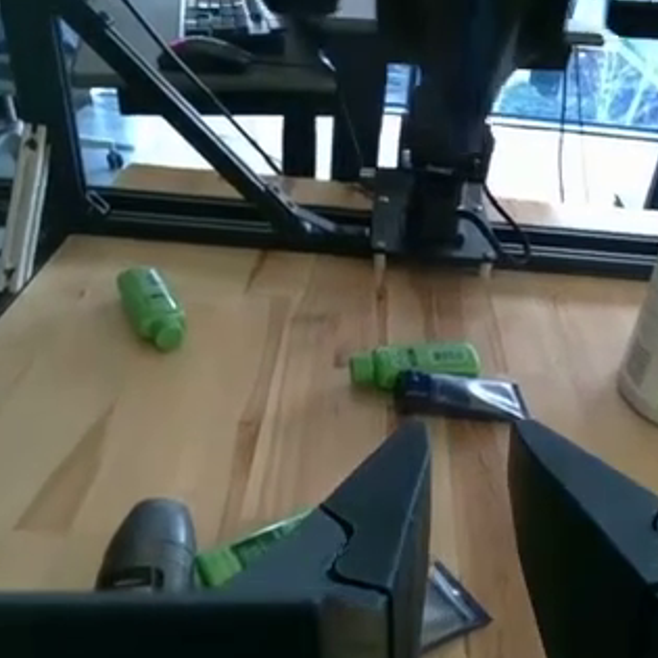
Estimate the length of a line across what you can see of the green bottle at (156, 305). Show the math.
Actual size ~ 3.9 cm
Opposite edges: (130, 321), (172, 296)
Size in the image = sqrt((172 - 130)**2 + (321 - 296)**2) = 49 px
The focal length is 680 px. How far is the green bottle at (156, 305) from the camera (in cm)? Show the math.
Depth = focal length * actual size / size in the image = 680 * 3.9 / 49 = 54.1 cm
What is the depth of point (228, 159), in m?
0.623
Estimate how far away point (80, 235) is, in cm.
65.5
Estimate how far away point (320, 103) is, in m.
0.969
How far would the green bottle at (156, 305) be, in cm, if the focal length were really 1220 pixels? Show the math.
Depth = focal length * actual size / size in the image = 1220 * 3.9 / 49 = 97.1 cm
